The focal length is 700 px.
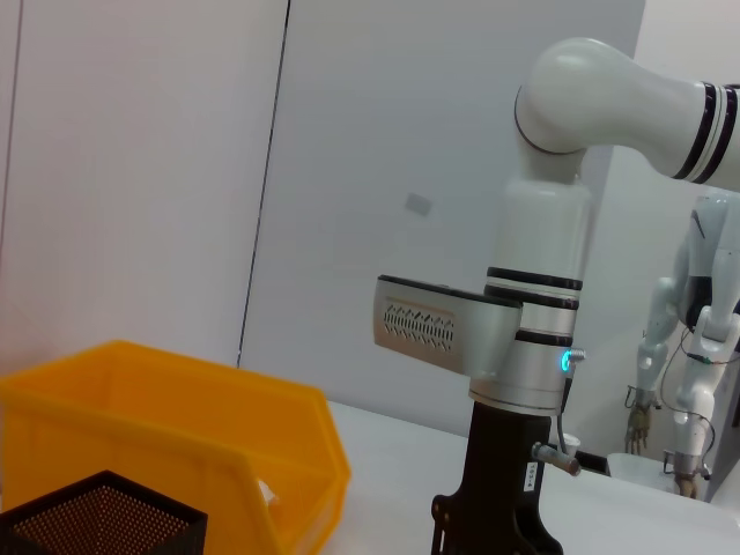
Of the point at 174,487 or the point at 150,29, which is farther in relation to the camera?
the point at 150,29

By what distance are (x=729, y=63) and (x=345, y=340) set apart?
205.1 cm

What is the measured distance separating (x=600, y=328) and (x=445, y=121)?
208.4cm

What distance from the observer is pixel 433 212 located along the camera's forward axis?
821mm

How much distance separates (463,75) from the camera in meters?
0.796

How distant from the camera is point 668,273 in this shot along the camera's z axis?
2.593 meters

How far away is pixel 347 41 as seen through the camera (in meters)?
0.828

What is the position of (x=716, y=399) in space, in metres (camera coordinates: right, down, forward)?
(0.984, 0.331, 1.973)

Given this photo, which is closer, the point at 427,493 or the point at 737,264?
the point at 427,493

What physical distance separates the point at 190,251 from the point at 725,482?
181.2 centimetres

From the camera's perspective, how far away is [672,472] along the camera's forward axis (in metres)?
1.851

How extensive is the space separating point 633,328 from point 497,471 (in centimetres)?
240.7

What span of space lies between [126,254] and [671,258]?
7.732 feet

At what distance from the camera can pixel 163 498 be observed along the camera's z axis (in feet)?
1.210

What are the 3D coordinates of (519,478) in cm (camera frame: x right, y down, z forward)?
(9.7, 12.1, 43.2)

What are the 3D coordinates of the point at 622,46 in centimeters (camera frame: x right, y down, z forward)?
(27.5, -24.7, 74.9)

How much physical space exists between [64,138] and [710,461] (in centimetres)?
192.9

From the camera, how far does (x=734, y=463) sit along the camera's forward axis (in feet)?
6.505

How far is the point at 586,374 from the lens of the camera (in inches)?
107.29

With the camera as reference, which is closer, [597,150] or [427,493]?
[427,493]

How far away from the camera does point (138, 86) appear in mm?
612

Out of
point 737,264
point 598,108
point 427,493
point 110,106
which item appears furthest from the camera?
point 737,264

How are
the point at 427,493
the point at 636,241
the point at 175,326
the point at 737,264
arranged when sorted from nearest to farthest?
the point at 427,493 < the point at 175,326 < the point at 737,264 < the point at 636,241
